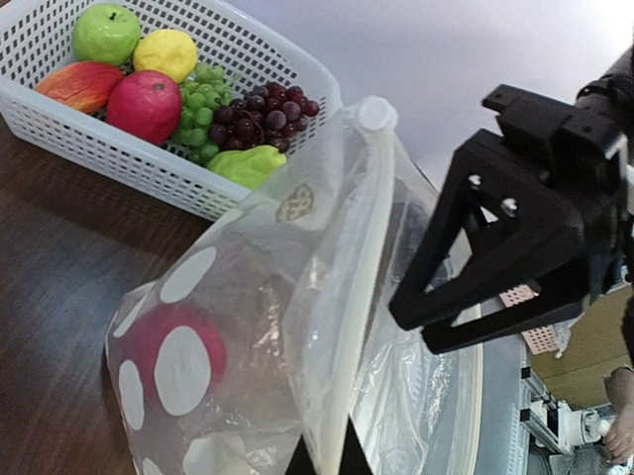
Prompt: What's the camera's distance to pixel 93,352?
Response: I'd say 8.0 inches.

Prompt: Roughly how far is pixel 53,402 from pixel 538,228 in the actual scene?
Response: My estimate is 11.8 inches.

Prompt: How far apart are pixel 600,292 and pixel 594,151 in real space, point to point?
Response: I get 3.2 inches.

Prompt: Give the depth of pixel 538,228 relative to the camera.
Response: I'd say 3.6 inches.

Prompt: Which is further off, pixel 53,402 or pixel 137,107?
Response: It's pixel 137,107.

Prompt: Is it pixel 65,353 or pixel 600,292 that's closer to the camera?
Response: It's pixel 600,292.

